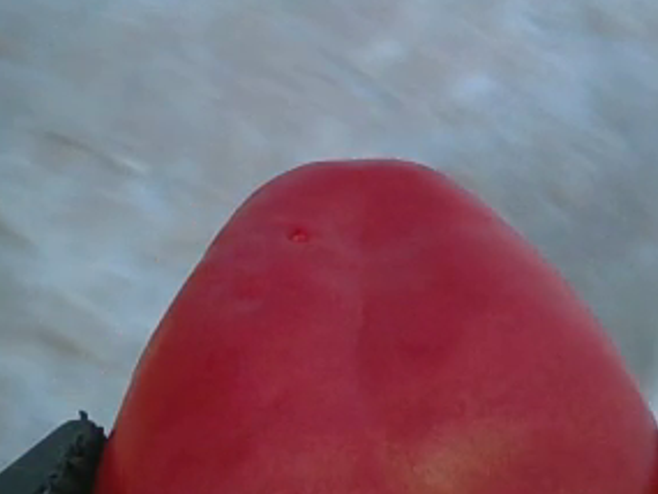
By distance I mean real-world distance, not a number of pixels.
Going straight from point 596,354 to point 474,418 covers 2 centimetres.
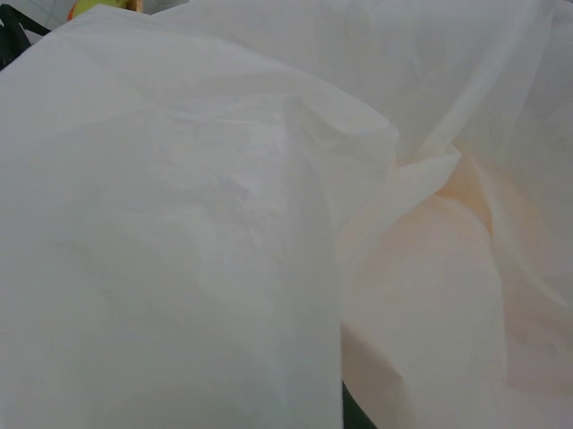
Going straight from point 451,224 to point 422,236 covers 2 centimetres.
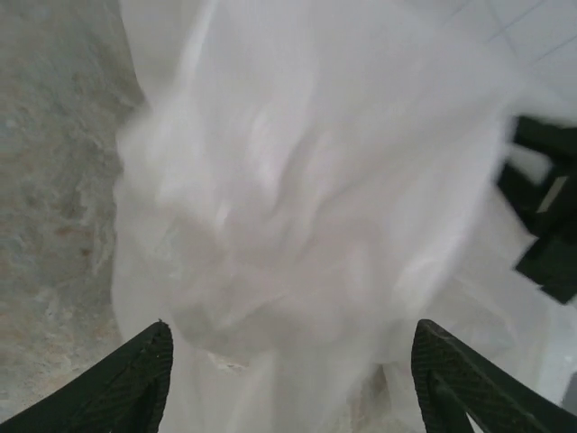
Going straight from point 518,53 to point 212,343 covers 62 centimetres.
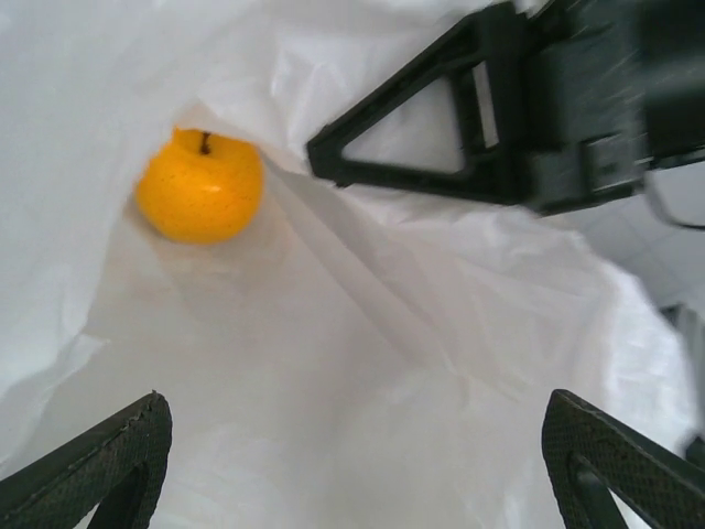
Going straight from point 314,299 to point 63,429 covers 16 centimetres.
